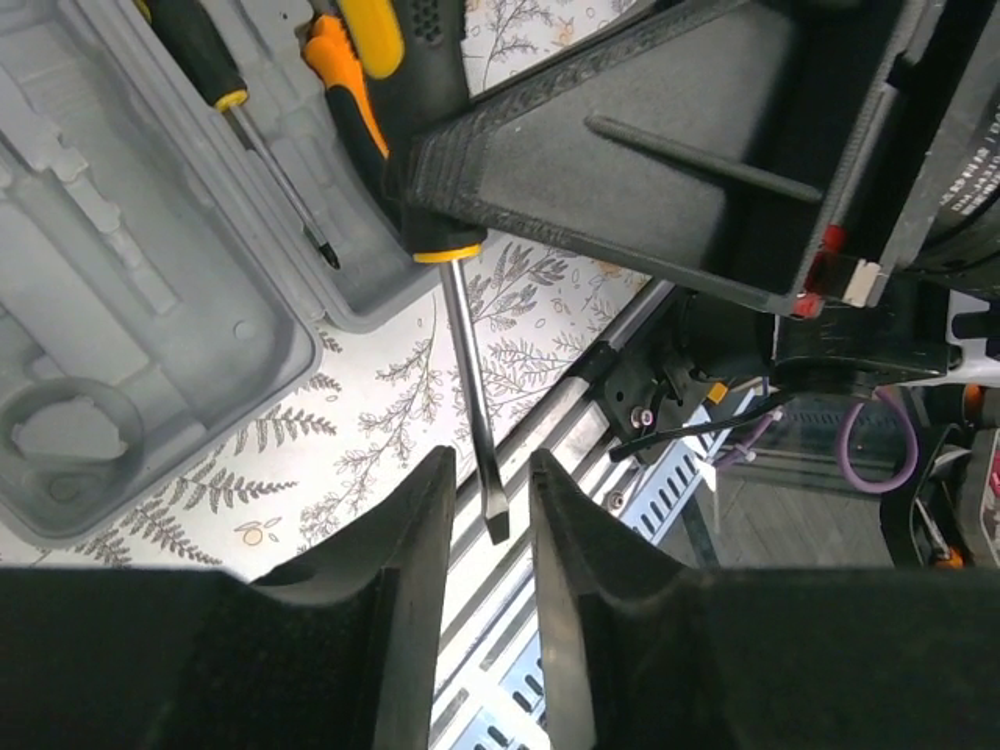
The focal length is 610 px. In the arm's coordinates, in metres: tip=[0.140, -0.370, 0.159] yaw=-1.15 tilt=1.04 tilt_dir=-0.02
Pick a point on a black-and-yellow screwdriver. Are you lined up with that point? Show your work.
Black-and-yellow screwdriver: at (182, 24)
Spot straight below the gripper: (297, 429)
Gap right in the image ~ -0.052 m
Gap up in the image ~ 0.150 m
Image right, in the arm's axes = (cos(yaw), sin(yaw)) = (cos(-1.15), sin(-1.15)) = (0.408, -0.913)
Image up, in the arm's axes = (-sin(yaw), cos(yaw)) = (0.913, 0.408)
Move = gap right * image right + gap up * image up = -0.052 * (0.408, -0.913) + 0.150 * (0.913, 0.408) = (0.116, 0.109) m
New position = tip + move = (0.140, -0.370) + (0.116, 0.109) = (0.256, -0.261) m
Distance to move = sqrt(0.116**2 + 0.109**2) = 0.159 m
Lined up (within 0.02 m)? 0.159 >= 0.02, so no
